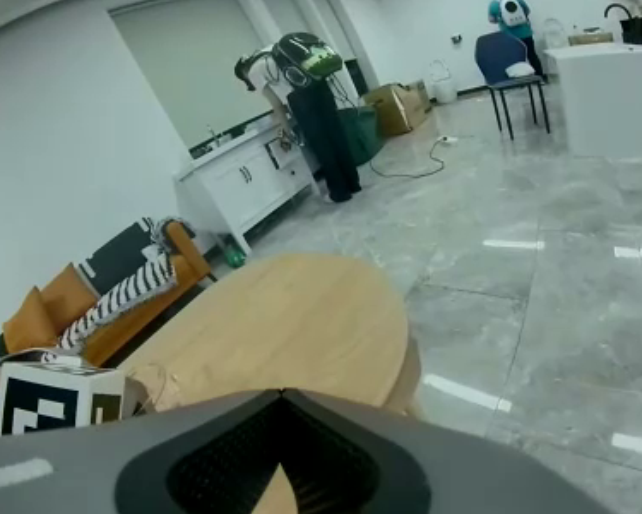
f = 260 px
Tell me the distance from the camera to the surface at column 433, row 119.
About 3.13 metres.
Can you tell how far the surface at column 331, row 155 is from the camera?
About 1.79 metres.
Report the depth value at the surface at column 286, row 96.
About 1.57 metres.
